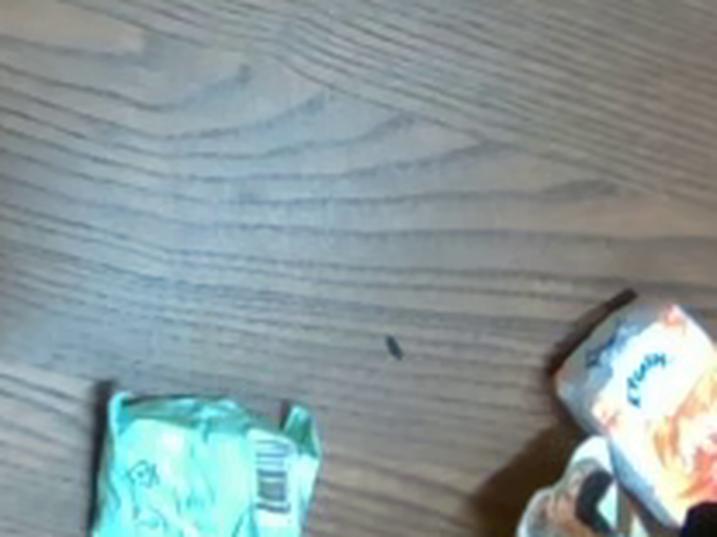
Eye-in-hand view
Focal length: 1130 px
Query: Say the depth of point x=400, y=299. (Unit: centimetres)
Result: I'd estimate 42.3 centimetres.
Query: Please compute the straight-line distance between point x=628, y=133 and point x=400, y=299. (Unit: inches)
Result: About 4.3 inches apart.
